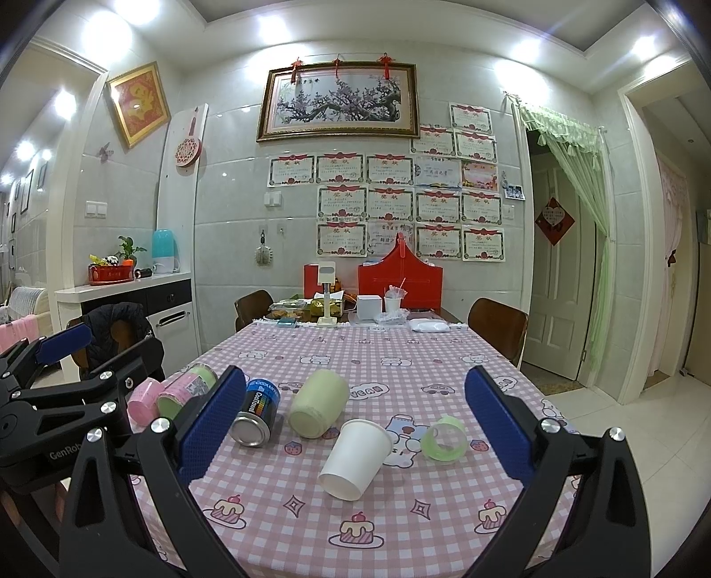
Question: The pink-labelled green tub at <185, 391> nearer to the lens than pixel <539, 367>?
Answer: Yep

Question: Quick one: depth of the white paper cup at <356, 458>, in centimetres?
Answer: 26.4cm

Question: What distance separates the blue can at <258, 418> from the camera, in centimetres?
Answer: 33.0cm

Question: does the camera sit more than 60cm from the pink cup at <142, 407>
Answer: Nope

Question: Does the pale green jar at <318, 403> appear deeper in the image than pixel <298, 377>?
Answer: Nope

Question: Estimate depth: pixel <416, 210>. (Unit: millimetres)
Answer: 1461mm

